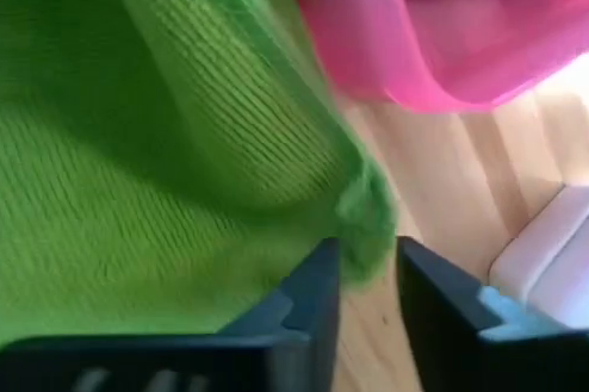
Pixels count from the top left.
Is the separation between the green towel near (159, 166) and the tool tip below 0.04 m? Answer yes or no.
No.
